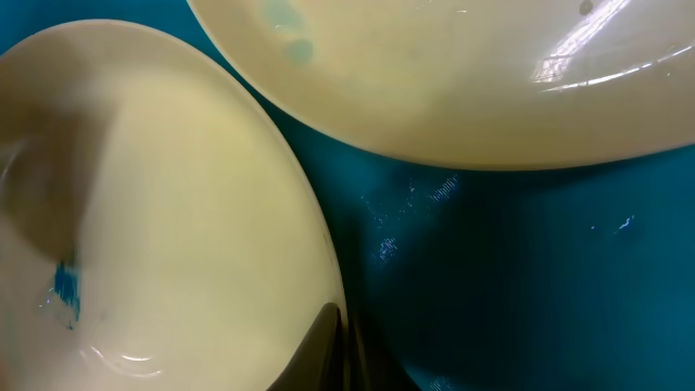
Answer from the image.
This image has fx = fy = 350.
Point x=604, y=26 — depth? Measure in centimetres. A rough figure will do. 8
Please tell me the depth of point x=608, y=30 as seen from the camera. Measure in centimetres. A rough figure will do. 8
If you stretched a string from point x=582, y=21 straight to point x=575, y=62, how long would it be? Measure in centimetres. A rough figure will do. 1
Give an estimate of the distance between point x=207, y=189 and point x=604, y=26. Measure in centimetres. A rough figure will do. 12
Does point x=575, y=62 appear closer to the camera than point x=207, y=189 in this picture? yep
